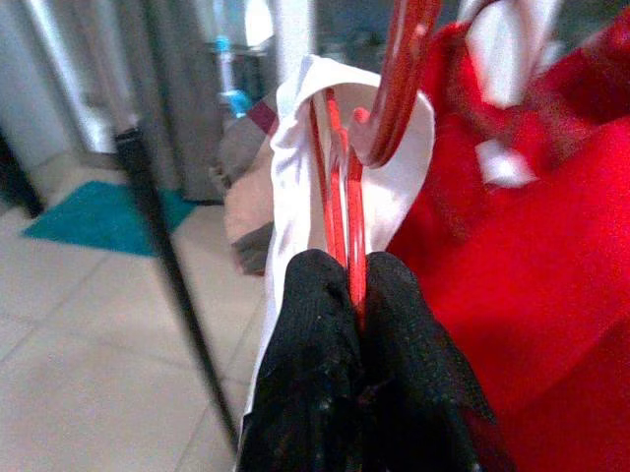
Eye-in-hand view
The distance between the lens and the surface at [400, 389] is 62 mm.
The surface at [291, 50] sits 676 mm from the camera.
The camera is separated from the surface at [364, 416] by 63 mm.
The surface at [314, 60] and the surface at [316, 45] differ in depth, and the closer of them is the surface at [314, 60].
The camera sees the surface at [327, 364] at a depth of 61 mm.
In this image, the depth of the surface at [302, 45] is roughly 673 mm.
